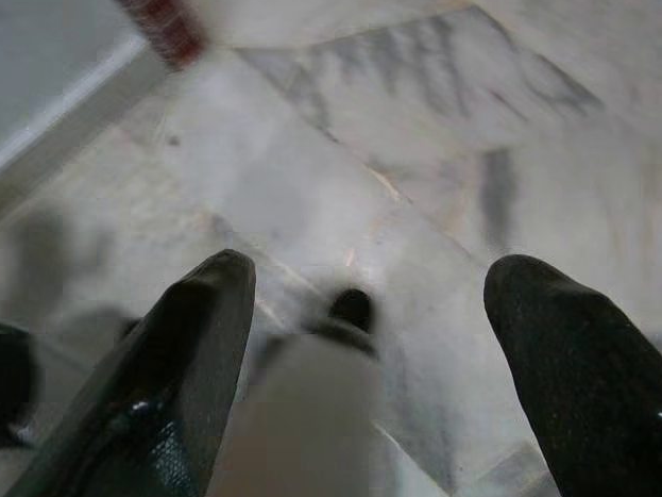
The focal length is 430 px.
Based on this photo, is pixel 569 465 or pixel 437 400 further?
pixel 437 400

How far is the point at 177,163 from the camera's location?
67.5 cm

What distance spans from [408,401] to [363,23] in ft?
1.907

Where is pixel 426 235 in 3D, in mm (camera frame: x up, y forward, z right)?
(18, 645, 142)

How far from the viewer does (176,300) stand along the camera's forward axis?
7.1cm

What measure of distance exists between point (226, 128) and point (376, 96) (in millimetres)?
239

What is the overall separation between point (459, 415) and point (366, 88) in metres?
0.505

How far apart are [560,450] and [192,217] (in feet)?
2.133

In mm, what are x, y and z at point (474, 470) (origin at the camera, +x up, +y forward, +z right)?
(-311, 605, 201)

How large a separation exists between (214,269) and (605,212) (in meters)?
0.701

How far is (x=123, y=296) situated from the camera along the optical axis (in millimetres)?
660

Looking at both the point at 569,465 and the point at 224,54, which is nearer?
the point at 569,465

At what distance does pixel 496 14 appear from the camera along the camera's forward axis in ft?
2.221

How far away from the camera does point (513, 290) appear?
8.8 cm

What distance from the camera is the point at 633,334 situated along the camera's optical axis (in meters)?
0.064

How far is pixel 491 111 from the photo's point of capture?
0.659 m

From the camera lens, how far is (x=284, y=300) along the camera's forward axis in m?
0.646

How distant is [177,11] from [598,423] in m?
0.679

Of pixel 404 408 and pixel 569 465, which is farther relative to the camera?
pixel 404 408

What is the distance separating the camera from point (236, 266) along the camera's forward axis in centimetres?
9.0

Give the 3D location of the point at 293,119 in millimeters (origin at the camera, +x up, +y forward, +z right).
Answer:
(199, 673, -58)
